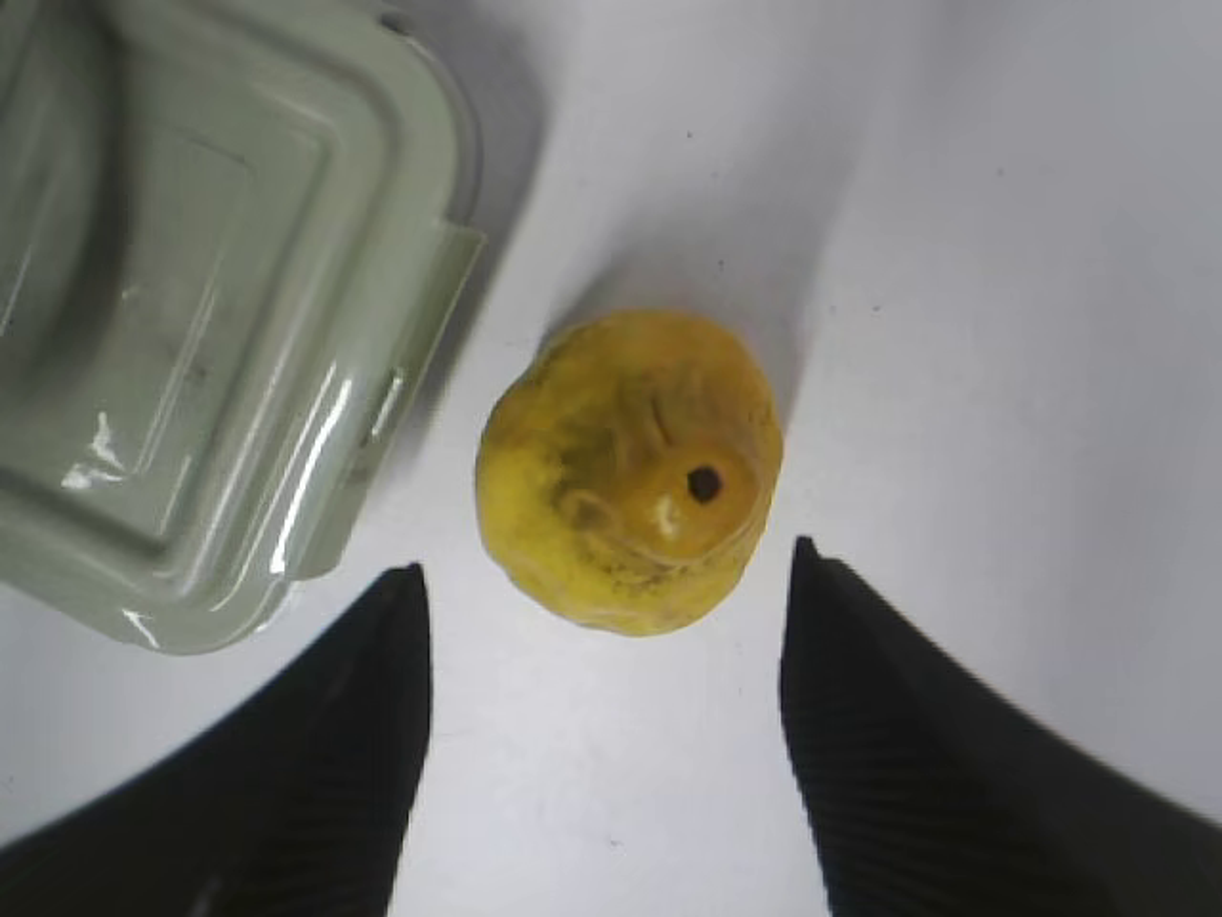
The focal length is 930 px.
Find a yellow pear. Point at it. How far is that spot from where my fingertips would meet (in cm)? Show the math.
Where the fingertips would meet: at (606, 620), depth: about 12.1 cm
Yellow pear: at (631, 459), depth: about 16.6 cm
Ahead = object depth - fingertip depth = 16.6 - 12.1 = 4.5 cm
Right of the fingertips: about 0.4 cm
Down from the fingertips: about -1.9 cm
Total distance = sqrt(ahead^2 + right^2 + down^2) = sqrt(4.5^2 + 0.4^2 + (-1.9)^2) = 4.9 cm
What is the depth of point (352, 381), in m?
0.188
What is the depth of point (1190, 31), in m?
0.213
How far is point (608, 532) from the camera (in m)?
0.173
